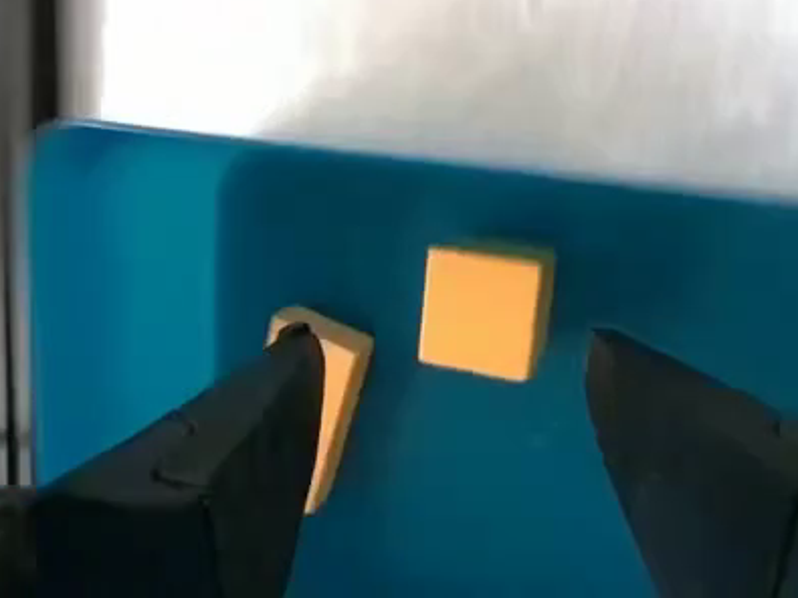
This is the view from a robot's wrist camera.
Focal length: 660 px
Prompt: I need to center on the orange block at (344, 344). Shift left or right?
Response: left

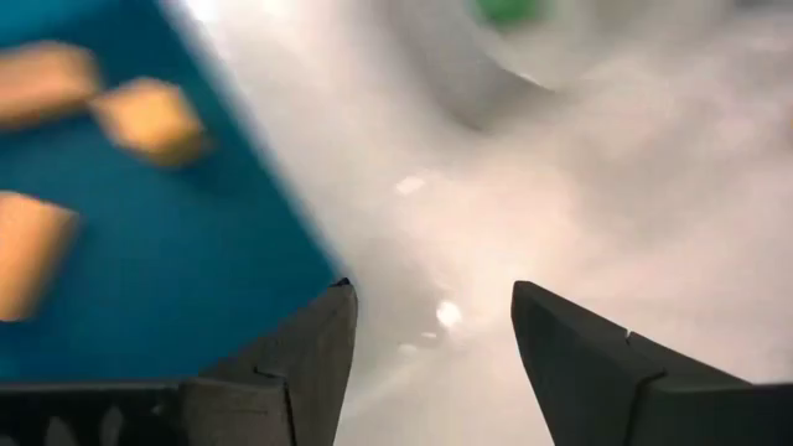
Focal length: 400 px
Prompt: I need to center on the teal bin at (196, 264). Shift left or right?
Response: left

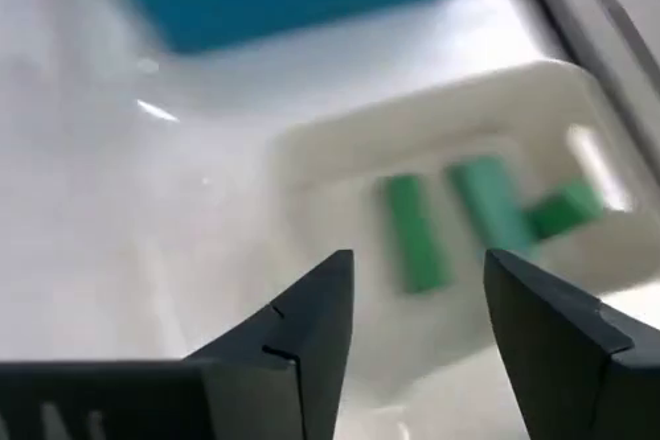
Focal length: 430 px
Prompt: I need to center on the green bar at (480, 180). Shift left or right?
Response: right

